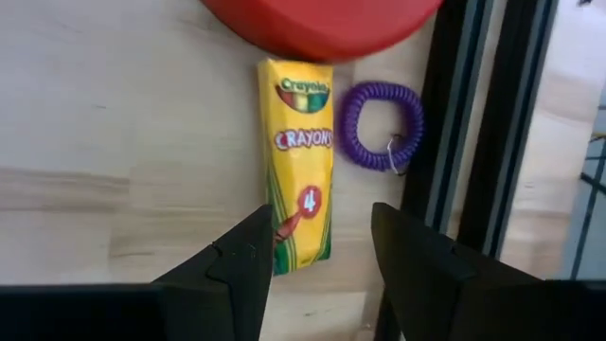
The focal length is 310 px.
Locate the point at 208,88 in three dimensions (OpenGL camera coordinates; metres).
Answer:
(-0.044, 0.037, -0.145)

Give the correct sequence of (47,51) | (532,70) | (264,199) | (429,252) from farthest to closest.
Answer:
(532,70), (264,199), (47,51), (429,252)

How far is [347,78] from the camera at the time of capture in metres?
0.171

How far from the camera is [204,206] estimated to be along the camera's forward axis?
0.152m

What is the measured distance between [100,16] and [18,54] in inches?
1.30

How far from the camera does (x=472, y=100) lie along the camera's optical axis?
186mm

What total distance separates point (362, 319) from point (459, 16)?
194 millimetres

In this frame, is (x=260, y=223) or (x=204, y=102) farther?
(x=204, y=102)

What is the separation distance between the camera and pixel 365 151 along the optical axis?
0.175m

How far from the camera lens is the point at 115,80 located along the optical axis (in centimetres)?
13.0

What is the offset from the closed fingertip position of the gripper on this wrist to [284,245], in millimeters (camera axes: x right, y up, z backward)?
(-19, -18, -37)

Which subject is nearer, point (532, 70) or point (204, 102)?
point (204, 102)

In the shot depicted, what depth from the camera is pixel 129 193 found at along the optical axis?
0.454ft

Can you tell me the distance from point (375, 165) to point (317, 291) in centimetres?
8.2

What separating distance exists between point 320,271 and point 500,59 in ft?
0.580

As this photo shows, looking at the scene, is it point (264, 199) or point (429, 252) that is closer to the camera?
point (429, 252)

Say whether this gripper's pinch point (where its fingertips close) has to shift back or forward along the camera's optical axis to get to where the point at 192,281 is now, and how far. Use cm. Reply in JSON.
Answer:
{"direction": "back", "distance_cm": 5.2}

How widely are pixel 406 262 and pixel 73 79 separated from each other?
142 mm

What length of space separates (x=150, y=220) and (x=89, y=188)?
0.093ft

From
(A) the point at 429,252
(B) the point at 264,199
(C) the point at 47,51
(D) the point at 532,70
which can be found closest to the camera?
(A) the point at 429,252

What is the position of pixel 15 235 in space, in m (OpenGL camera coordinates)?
(-0.117, -0.028, -0.125)

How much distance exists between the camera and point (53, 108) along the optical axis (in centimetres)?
12.3

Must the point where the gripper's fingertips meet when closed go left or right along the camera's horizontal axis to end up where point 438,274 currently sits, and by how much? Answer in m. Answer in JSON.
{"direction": "right", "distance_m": 0.019}

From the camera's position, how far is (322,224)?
154 mm

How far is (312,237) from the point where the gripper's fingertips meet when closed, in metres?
0.045

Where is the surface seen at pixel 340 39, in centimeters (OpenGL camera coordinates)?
(1.8, 5.8, -14.0)

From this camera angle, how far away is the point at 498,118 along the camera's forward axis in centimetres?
20.1
